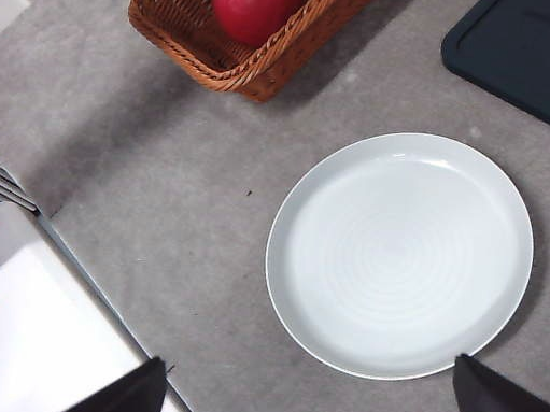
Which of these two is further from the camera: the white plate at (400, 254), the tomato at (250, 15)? the tomato
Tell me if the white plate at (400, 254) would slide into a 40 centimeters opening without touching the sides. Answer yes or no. yes
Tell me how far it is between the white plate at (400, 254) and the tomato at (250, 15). ~0.246 meters
